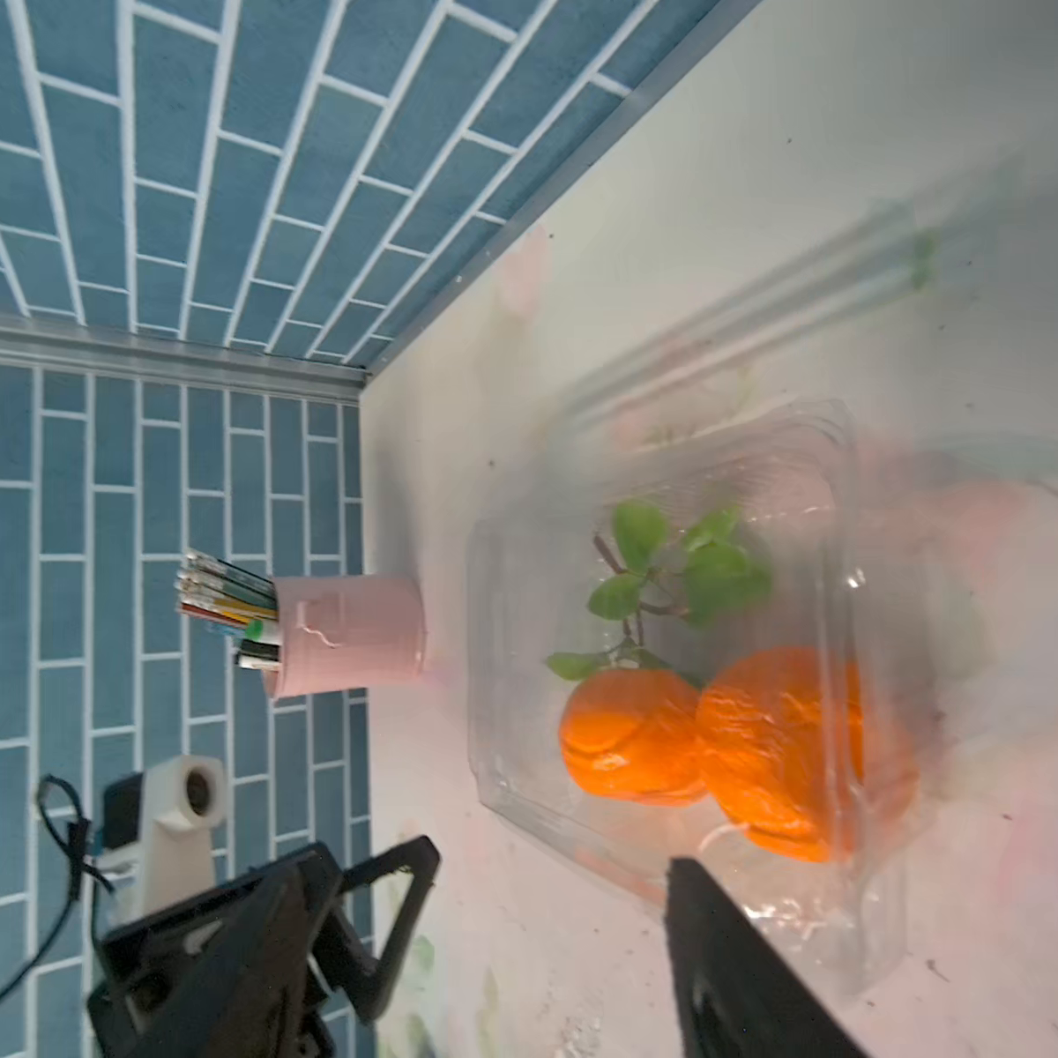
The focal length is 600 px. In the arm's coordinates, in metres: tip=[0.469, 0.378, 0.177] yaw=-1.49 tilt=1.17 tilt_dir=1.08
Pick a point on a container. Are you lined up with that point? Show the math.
Container: at (771, 468)
Where the gripper would land if lowered vertically: (984, 761)
Error right in the image ≈ -0.061 m
Error up in the image ≈ 0.087 m
Image right, in the arm's axes = (cos(yaw), sin(yaw)) = (cos(-1.49), sin(-1.49)) = (0.081, -0.997)
Image up, in the arm's axes = (-sin(yaw), cos(yaw)) = (0.997, 0.081)
Move = error right × image right + error up × image up = -0.061 × (0.081, -0.997) + 0.087 × (0.997, 0.081) = (0.082, 0.068) m
New position = tip + move = (0.469, 0.378) + (0.082, 0.068) = (0.551, 0.446) m
Distance to move = √(0.082² + 0.068²) = 0.107 m
Lined up (within 0.02 m)? 0.107 ≥ 0.02, so no
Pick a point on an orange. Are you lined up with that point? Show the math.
Orange: at (629, 718)
Where the gripper would land if lowered vertically: (984, 761)
Error right in the image ≈ -0.079 m
Error up in the image ≈ 0.001 m
Image right, in the arm's axes = (cos(yaw), sin(yaw)) = (cos(-1.49), sin(-1.49)) = (0.081, -0.997)
Image up, in the arm's axes = (-sin(yaw), cos(yaw)) = (0.997, 0.081)
Move = error right × image right + error up × image up = -0.079 × (0.081, -0.997) + 0.001 × (0.997, 0.081) = (-0.005, 0.079) m
New position = tip + move = (0.469, 0.378) + (-0.005, 0.079) = (0.464, 0.457) m
Distance to move = √((-0.005)² + 0.079²) = 0.079 m
Lined up (within 0.02 m)? 0.079 ≥ 0.02, so no
